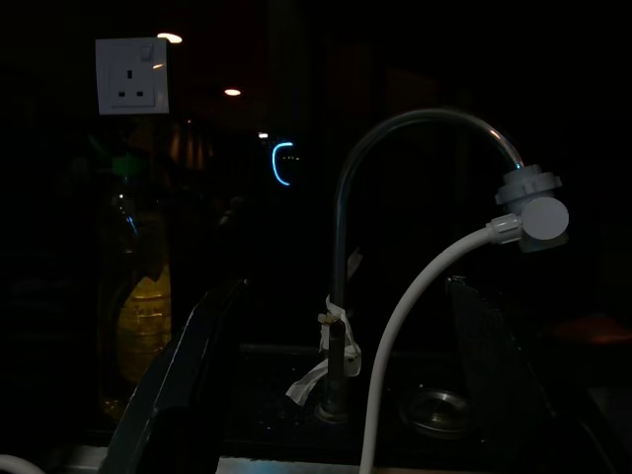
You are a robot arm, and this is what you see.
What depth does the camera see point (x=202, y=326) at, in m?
Roughly 0.078 m from the viewpoint.
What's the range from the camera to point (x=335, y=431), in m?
Looks like 0.401 m.
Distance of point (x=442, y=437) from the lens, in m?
0.383 m or so.
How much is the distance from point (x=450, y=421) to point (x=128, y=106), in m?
0.480 m
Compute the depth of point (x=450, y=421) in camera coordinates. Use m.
Its depth is about 0.402 m.
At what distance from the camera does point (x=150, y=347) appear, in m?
Estimated at 0.409 m.
